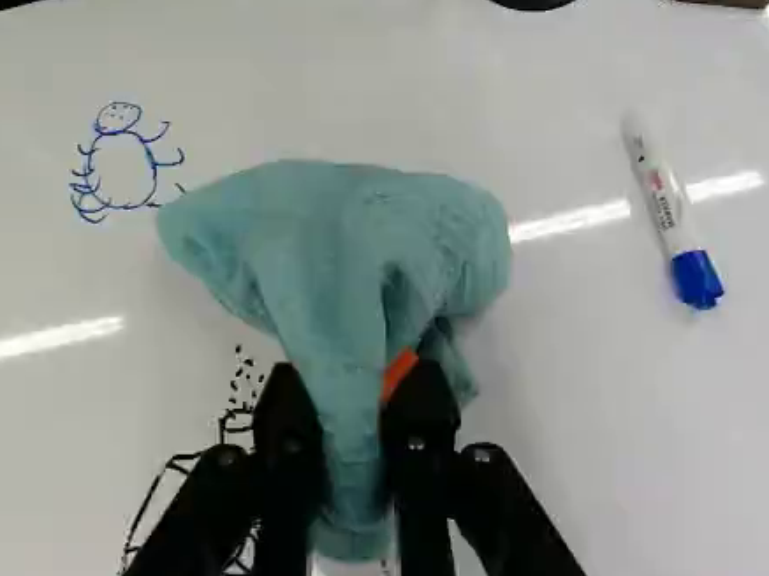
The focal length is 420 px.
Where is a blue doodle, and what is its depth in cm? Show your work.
Location: (117, 118)
Endpoints: (93, 222), (141, 134)
Span in the image = √((141 − 93)² + (222 − 134)²) = 100 px
Physical span ≈ 6.8 cm
Distance from the camera = focal length × physical span / span in the image = 420 × 6.8 / 100 = 28.6 cm
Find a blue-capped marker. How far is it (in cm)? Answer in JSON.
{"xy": [699, 288], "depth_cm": 21.1}
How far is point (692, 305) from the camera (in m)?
0.219
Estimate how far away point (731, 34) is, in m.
0.290
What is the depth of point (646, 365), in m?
0.211
